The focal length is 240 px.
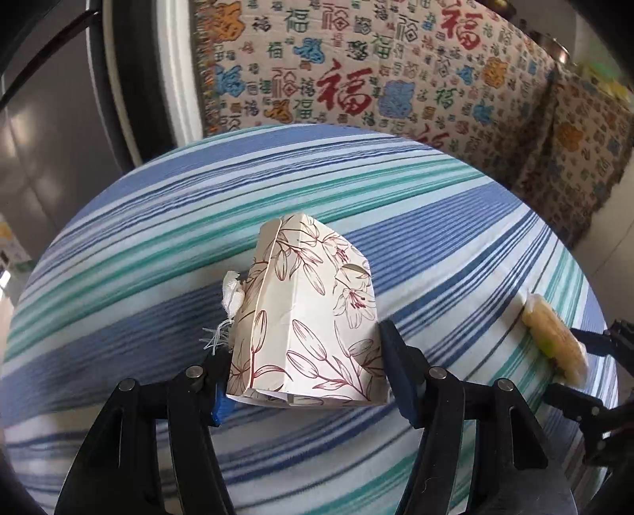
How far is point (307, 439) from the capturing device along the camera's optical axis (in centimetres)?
9.0

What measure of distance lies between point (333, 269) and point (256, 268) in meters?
0.032

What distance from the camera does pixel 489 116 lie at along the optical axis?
44.8cm

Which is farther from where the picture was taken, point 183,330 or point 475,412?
point 183,330

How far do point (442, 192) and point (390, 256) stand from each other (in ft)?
0.401

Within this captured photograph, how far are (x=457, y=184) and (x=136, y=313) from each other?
1.074ft

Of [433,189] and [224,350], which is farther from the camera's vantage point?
[433,189]

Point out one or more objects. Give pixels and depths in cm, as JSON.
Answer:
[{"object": "white tissue scrap", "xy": [233, 293], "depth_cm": 9.0}, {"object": "striped round table", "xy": [159, 238], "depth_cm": 16.1}, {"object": "cream floral paper box", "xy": [309, 321], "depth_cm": 8.1}]

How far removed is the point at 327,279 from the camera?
96 millimetres

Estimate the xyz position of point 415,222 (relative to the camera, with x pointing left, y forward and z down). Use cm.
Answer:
(-8.3, 18.7, -3.2)

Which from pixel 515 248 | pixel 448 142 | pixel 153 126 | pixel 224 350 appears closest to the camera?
pixel 224 350

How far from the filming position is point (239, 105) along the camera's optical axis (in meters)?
0.411

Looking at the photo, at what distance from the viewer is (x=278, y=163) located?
232 mm

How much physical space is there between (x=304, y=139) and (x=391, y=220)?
0.161 m

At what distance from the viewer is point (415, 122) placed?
1.577 feet

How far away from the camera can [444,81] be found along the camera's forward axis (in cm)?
38.6

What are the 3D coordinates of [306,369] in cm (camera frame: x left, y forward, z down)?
(0.3, 7.2, 3.4)

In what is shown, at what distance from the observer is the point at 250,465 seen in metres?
0.080
